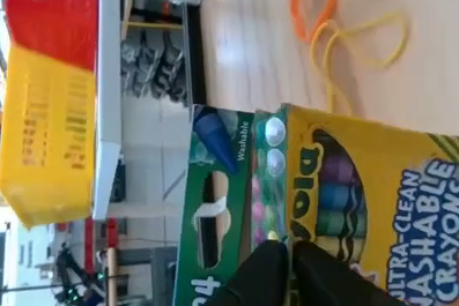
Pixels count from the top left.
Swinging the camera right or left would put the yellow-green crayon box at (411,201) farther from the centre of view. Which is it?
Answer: Left
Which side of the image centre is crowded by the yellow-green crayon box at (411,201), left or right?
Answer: Right
